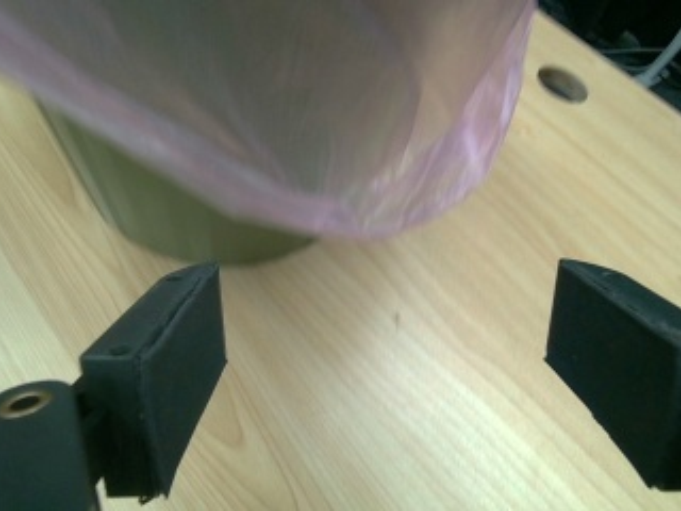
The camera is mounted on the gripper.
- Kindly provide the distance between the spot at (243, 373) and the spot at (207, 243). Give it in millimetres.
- 65 millimetres
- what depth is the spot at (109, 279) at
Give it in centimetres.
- 22.9 centimetres
